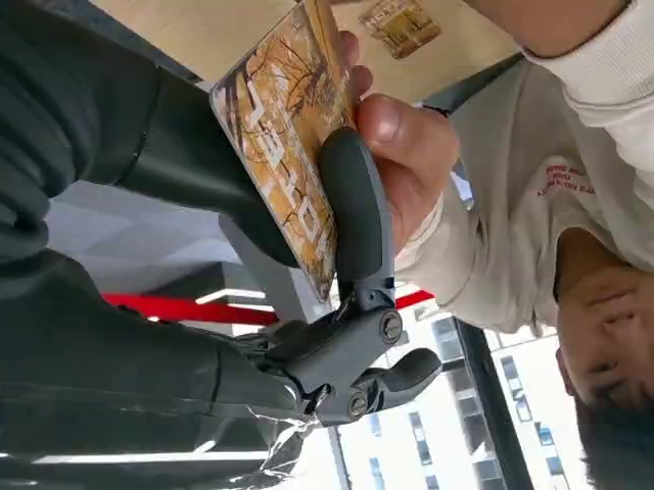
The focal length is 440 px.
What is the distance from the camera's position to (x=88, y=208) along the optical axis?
227.2cm

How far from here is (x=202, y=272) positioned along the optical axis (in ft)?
11.622

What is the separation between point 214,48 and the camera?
0.432 metres

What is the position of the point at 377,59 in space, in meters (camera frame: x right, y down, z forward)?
(0.058, -0.208, 0.493)

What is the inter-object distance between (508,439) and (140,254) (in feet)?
9.547

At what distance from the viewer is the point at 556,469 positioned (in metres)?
3.061

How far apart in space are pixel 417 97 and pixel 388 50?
4.44 inches

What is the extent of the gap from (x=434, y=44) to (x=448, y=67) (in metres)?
0.052

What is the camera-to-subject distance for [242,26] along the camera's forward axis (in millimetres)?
414

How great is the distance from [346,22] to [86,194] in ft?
6.748

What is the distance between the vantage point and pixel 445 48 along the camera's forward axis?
0.499 m

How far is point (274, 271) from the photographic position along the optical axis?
130.7 cm

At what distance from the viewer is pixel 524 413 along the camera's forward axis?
10.642 feet

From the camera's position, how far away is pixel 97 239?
262.9 centimetres

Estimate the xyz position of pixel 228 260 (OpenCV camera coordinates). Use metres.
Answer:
(-0.756, 0.124, 3.498)

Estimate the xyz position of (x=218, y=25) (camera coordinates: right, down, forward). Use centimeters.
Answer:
(-9.7, -19.9, 40.6)

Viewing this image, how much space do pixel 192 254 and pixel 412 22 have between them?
2.955 meters
